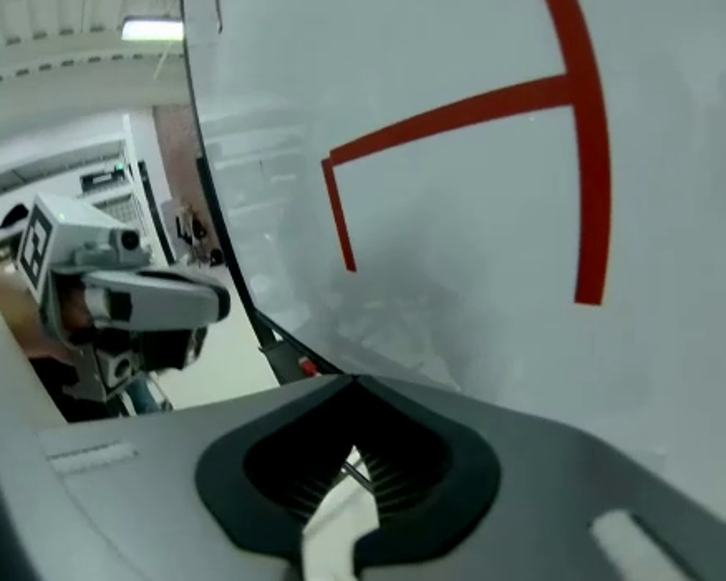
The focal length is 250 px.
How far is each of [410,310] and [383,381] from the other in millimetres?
57

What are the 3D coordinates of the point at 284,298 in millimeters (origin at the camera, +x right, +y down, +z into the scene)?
(-103, 12, 322)

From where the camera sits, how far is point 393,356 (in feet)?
0.627

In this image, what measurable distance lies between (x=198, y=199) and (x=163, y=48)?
3016mm

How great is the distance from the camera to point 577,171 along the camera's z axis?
6.1 cm

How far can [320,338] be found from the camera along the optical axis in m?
0.285

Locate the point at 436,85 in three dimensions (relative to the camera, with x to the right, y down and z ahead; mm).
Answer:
(31, -82, 78)

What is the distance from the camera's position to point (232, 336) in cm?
183.1

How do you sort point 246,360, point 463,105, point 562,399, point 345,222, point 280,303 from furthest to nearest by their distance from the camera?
1. point 246,360
2. point 280,303
3. point 345,222
4. point 562,399
5. point 463,105

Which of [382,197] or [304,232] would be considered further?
[304,232]

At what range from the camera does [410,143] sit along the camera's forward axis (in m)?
0.101

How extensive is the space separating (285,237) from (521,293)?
0.212 metres

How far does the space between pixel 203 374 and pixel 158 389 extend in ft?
1.065

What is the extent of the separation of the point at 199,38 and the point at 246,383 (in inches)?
63.88

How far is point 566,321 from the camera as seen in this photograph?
3.44 inches

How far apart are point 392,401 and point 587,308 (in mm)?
83

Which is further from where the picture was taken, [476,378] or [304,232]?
[304,232]

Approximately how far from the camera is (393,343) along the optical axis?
0.184 m

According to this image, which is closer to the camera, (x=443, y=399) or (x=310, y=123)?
(x=443, y=399)

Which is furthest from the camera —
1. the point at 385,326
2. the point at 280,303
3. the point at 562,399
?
the point at 280,303

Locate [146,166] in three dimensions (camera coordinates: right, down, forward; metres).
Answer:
(-4.340, -2.309, 3.601)

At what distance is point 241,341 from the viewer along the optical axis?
1770mm

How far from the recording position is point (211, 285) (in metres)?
0.158
